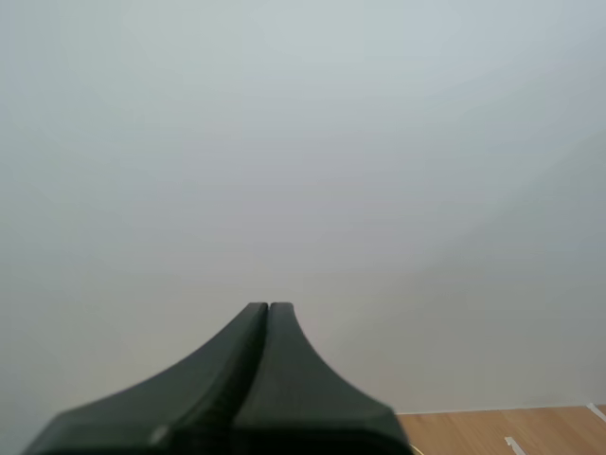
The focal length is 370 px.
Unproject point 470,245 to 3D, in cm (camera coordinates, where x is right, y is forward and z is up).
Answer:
(23.2, 53.0, -3.0)

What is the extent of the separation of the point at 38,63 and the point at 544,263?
729 millimetres

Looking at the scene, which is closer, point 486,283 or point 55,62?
point 55,62

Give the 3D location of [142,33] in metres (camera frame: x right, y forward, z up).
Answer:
(-0.205, 0.447, 0.235)

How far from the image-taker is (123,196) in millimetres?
492

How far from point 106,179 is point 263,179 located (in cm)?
20.9

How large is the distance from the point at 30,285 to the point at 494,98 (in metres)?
0.684

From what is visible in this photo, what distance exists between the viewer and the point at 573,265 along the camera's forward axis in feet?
1.779

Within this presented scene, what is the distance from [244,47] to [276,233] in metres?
0.244

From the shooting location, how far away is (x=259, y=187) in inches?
19.71

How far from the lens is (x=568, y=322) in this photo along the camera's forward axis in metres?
0.562

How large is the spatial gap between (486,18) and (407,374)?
20.22 inches

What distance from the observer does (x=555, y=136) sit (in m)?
0.504

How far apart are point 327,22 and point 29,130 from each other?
0.400 m

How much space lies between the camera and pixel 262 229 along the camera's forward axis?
0.512m

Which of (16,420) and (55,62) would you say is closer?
(55,62)

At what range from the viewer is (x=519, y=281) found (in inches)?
21.42

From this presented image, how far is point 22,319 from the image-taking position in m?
0.516

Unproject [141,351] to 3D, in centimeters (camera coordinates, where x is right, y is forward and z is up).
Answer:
(-24.8, 53.9, -18.6)

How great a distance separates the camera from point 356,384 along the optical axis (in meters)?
0.566
